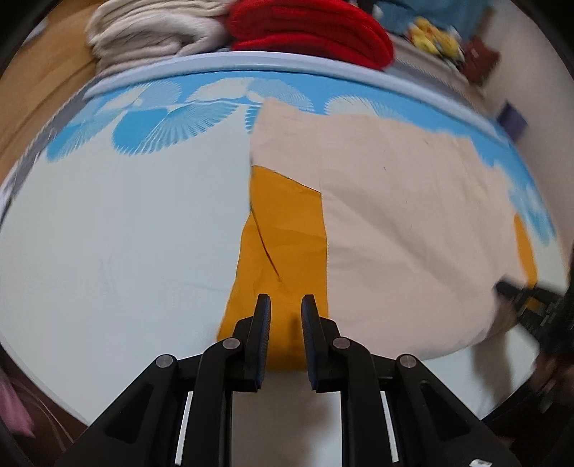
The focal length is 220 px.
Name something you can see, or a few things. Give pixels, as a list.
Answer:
- red knit [308, 32]
- cream knit [150, 32]

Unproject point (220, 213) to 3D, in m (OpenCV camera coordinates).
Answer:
(-0.074, -0.034, 0.242)

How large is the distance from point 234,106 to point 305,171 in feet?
0.72

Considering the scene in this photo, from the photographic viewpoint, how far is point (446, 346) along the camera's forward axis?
0.18 meters

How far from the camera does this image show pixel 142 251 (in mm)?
210

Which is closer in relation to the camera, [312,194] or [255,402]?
[255,402]

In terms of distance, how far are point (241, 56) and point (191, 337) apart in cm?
66.3

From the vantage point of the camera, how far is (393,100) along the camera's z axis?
46.2 centimetres

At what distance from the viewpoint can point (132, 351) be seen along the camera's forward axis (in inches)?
6.44

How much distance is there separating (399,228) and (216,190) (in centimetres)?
23.2

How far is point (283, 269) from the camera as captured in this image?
0.20 meters

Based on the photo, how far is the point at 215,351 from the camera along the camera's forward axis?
2.82 inches

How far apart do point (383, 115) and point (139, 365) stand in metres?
0.60

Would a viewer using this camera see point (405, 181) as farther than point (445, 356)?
Yes

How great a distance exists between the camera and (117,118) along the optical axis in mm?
321

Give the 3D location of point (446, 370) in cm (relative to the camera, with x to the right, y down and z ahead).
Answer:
(19.4, 15.2, 18.0)

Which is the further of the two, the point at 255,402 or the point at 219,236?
the point at 219,236

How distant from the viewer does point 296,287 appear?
19.6 cm
